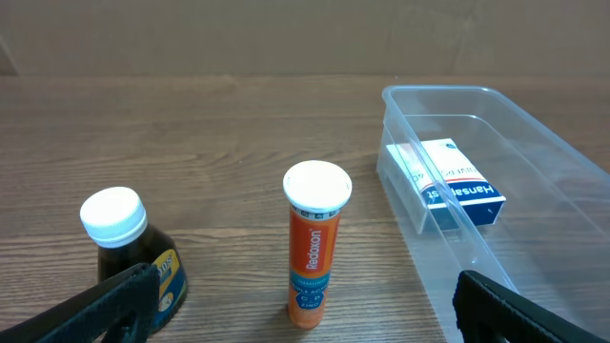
From the camera's view, to catch the dark bottle at [129, 249] before it topples sideways into the orange tube at [315, 242], put the support on its right or left side?
Answer:
right
To put a marker next to the orange tube at [315, 242] on the side farthest from the dark bottle at [129, 249], should it go on the left or right of the orange tube at [315, 242] in the photo?
Answer:
right
